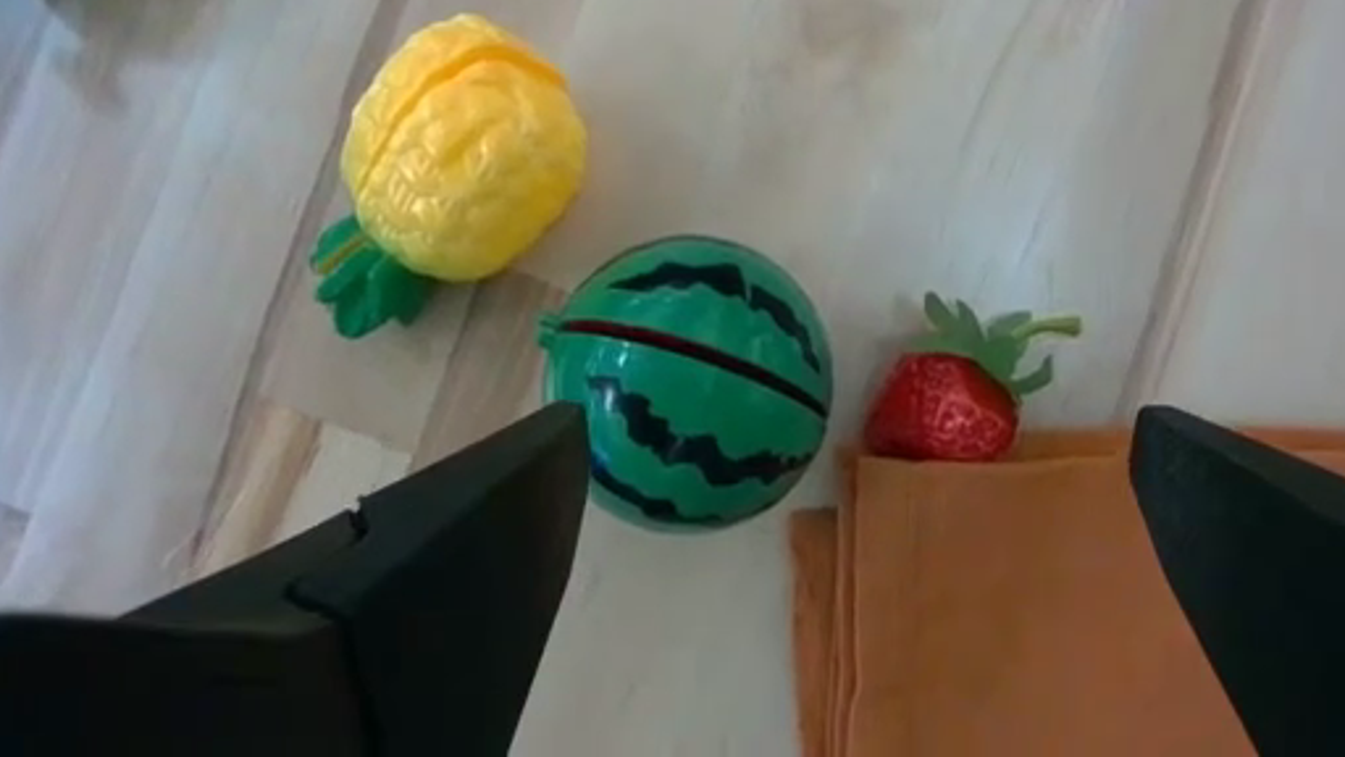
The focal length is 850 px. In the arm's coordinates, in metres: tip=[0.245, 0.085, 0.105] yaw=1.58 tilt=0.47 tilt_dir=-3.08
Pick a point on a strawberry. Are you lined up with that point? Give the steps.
Strawberry: at (952, 403)
Going straight down, the gripper lands at: (841, 418)
Gap right in the image ≈ 0.024 m
Gap up in the image ≈ 0.004 m
Image right, in the arm's axes = (cos(yaw), sin(yaw)) = (cos(1.58), sin(1.58)) = (-0.009, 1.000)
Image up, in the arm's axes = (-sin(yaw), cos(yaw)) = (-1.000, -0.009)
Move = gap right * image right + gap up * image up = 0.024 * (-0.009, 1.000) + 0.004 * (-1.000, -0.009) = (-0.004, 0.024) m
Target = tip + move = (0.245, 0.085) + (-0.004, 0.024) = (0.241, 0.109) m
Length of the move = sqrt((-0.004)^2 + 0.024^2) = 0.024 m
Lined up (within 0.02 m)? 0.024 >= 0.02, so no
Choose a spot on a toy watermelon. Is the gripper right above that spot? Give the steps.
Toy watermelon: at (694, 382)
Going straight down, the gripper lands at: (841, 418)
Gap right in the image ≈ -0.029 m
Gap up in the image ≈ 0.008 m
Image right, in the arm's axes = (cos(yaw), sin(yaw)) = (cos(1.58), sin(1.58)) = (-0.009, 1.000)
Image up, in the arm's axes = (-sin(yaw), cos(yaw)) = (-1.000, -0.009)
Move = gap right * image right + gap up * image up = -0.029 * (-0.009, 1.000) + 0.008 * (-1.000, -0.009) = (-0.008, -0.029) m
Target = tip + move = (0.245, 0.085) + (-0.008, -0.029) = (0.237, 0.056) m
Length of the move = sqrt((-0.008)^2 + (-0.029)^2) = 0.030 m
Lined up (within 0.02 m)? 0.030 >= 0.02, so no
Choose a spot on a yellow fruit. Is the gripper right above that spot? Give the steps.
Yellow fruit: at (461, 145)
Going straight down, the gripper lands at: (841, 418)
Gap right in the image ≈ -0.078 m
Gap up in the image ≈ 0.058 m
Image right, in the arm's axes = (cos(yaw), sin(yaw)) = (cos(1.58), sin(1.58)) = (-0.009, 1.000)
Image up, in the arm's axes = (-sin(yaw), cos(yaw)) = (-1.000, -0.009)
Move = gap right * image right + gap up * image up = -0.078 * (-0.009, 1.000) + 0.058 * (-1.000, -0.009) = (-0.057, -0.079) m
Target = tip + move = (0.245, 0.085) + (-0.057, -0.079) = (0.188, 0.006) m
Length of the move = sqrt((-0.057)^2 + (-0.079)^2) = 0.097 m
Lined up (within 0.02 m)? 0.097 >= 0.02, so no
